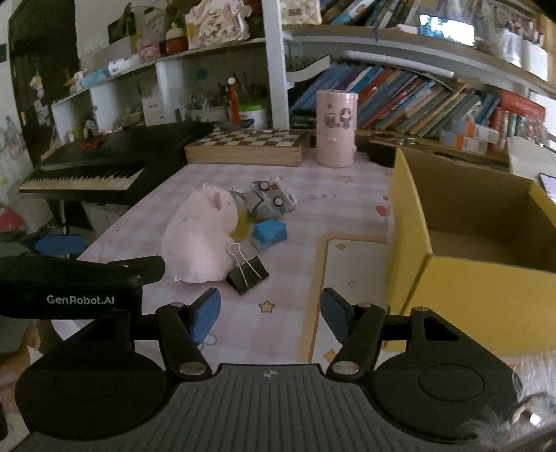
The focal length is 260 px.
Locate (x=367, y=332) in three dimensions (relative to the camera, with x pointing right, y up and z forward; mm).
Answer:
(31, -32, 72)

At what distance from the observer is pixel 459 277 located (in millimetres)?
132

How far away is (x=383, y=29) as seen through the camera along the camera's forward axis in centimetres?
43.8

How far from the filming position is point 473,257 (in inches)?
10.99

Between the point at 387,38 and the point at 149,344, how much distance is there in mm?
766

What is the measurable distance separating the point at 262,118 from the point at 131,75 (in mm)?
765

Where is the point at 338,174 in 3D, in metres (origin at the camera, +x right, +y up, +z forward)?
(0.144, 0.116, 0.512)

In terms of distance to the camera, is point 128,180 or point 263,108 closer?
point 128,180

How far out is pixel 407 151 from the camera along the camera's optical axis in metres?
0.289

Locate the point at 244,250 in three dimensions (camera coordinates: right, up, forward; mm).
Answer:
(-31, -25, 338)

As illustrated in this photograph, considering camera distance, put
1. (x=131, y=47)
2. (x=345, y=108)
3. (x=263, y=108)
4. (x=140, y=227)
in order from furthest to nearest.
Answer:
(x=131, y=47) > (x=263, y=108) > (x=345, y=108) > (x=140, y=227)

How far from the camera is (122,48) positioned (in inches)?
32.02

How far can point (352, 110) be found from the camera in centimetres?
46.9

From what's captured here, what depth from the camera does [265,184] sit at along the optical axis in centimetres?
35.9

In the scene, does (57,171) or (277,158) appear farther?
(57,171)

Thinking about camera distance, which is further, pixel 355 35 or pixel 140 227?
pixel 355 35

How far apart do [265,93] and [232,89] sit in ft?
0.724

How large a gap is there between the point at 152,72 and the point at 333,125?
0.934m

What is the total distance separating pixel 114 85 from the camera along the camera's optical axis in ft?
2.919

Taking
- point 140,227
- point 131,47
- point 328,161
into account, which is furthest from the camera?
point 131,47

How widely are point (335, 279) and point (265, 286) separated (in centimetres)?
8.0

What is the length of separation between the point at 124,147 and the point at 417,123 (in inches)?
34.70

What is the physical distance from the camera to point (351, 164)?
0.545 meters
